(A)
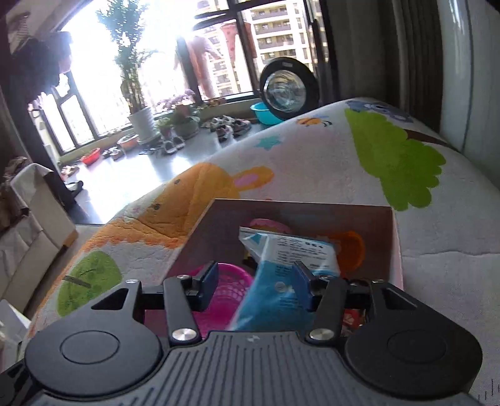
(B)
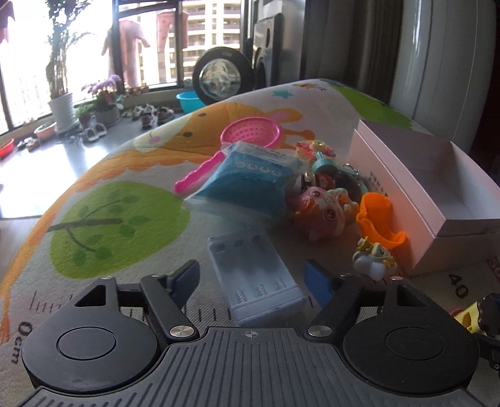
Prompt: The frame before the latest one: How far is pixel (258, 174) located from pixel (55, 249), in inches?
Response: 61.3 in or so.

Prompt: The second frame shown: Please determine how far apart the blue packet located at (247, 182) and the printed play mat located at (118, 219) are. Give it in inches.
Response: Approximately 5.2 in.

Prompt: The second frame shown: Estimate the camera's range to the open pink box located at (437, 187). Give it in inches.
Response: Somewhere near 10.2 in.

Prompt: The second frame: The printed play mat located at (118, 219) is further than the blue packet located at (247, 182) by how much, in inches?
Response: My estimate is 1.2 in.

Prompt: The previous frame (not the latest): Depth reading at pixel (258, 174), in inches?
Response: It's 14.4 in away.

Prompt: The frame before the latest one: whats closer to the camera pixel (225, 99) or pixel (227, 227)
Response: Pretty sure it's pixel (227, 227).

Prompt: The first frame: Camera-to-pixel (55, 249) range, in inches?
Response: It's 44.4 in away.

